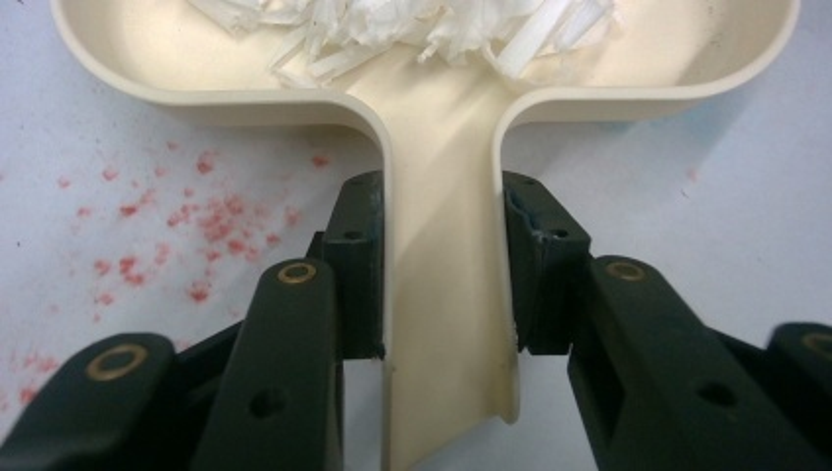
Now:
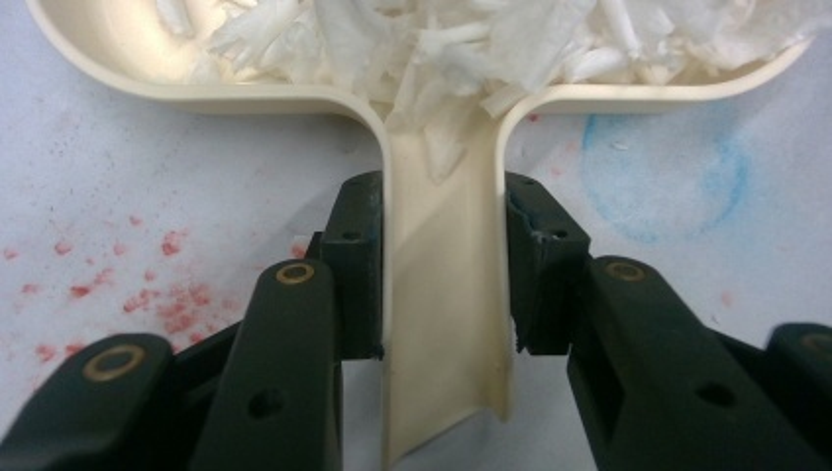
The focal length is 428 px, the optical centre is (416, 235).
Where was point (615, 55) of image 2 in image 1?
out of view
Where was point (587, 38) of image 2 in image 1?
out of view
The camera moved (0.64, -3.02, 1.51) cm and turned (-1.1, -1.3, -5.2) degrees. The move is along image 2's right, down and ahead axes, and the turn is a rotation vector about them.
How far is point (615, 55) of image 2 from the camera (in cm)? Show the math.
Same point in image 1: out of view, so can't triangulate
Estimated depth ≈ 9.2 cm
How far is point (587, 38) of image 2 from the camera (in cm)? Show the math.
Same point in image 1: out of view, so can't triangulate
Estimated depth ≈ 9.2 cm
